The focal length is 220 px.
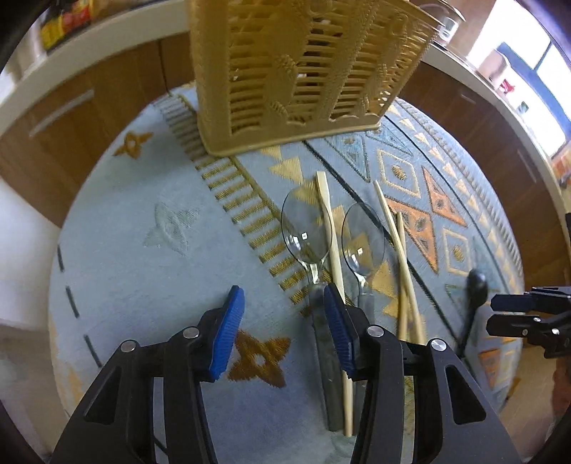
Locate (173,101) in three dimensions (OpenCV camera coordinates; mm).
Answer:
(-119, -145, 179)

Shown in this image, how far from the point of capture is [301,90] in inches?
5.02

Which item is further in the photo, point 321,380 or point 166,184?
point 166,184

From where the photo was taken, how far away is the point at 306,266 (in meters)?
0.141

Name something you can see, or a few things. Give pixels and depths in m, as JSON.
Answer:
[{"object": "rug", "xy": [143, 271], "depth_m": 0.122}, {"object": "wooden stick", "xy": [334, 257], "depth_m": 0.144}, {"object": "beige slatted utensil basket", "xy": [296, 68], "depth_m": 0.107}]

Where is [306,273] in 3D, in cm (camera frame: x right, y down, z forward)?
(1.4, 2.3, 14.0)

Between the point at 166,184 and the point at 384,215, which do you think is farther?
the point at 384,215

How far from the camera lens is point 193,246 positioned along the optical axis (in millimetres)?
134

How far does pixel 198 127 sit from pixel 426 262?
23.3 cm

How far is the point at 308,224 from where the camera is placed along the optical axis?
15.2 cm

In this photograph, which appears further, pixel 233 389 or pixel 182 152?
pixel 182 152

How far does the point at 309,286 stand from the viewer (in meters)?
0.137

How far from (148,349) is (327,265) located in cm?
11.6

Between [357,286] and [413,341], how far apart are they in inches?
2.66

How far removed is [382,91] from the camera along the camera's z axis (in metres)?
0.153

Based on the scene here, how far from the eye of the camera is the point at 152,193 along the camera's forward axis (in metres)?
0.141

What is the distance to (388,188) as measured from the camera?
17.8 cm

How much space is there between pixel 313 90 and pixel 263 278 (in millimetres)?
134
